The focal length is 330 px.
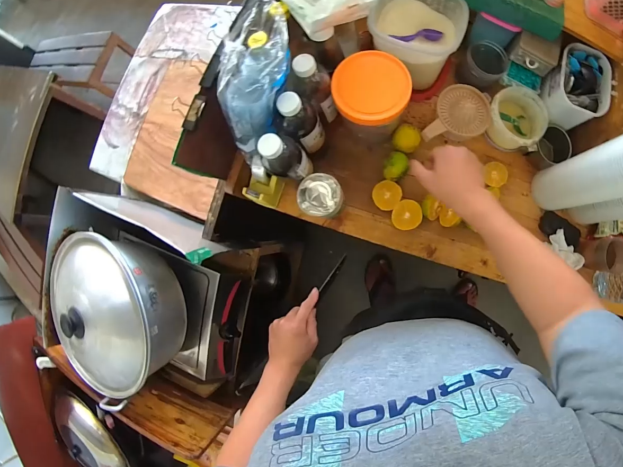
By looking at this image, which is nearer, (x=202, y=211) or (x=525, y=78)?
(x=525, y=78)

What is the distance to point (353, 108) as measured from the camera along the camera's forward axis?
0.456 m

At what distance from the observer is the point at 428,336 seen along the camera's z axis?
0.373 metres

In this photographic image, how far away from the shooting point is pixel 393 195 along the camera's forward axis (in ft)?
1.965

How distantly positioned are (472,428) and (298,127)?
0.450m

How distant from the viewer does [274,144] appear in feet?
1.371

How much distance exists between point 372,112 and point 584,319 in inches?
15.66

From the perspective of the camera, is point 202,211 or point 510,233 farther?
point 202,211

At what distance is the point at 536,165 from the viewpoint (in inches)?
21.87

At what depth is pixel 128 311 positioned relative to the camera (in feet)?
1.653

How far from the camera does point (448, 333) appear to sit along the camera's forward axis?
37.5cm

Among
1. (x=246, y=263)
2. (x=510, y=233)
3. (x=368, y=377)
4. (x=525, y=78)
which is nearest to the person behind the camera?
(x=368, y=377)

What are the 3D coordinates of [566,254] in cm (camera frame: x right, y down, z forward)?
(52.1, 5.3, 52.7)

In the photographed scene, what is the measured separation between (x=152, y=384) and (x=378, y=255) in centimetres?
107.3

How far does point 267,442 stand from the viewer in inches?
10.71

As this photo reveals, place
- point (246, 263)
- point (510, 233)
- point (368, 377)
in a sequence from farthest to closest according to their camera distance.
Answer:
point (246, 263)
point (510, 233)
point (368, 377)

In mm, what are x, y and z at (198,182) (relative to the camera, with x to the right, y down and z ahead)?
(-296, -125, 801)

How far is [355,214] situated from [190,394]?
2.076ft

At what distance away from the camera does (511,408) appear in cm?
18.8

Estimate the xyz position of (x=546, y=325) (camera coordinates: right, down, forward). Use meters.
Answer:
(0.292, 0.126, 0.326)

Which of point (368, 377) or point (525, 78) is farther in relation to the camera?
point (525, 78)

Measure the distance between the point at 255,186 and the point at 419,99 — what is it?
38.1 centimetres

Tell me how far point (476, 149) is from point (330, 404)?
55.3cm
